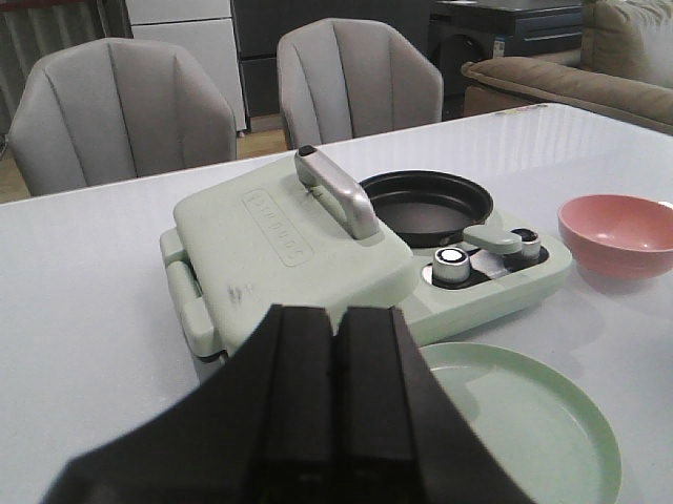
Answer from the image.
farther item, the surface at (528, 474) vs the surface at (455, 286): The surface at (455, 286).
closer: the surface at (370, 281) or the surface at (472, 258): The surface at (370, 281).
the surface at (201, 338) depth from viewpoint: 0.393 meters.
depth to the surface at (163, 72): 1.257 meters.
straight-line distance the surface at (203, 235) to the surface at (201, 338): 0.123 meters.
range to the surface at (203, 235): 0.487 meters.
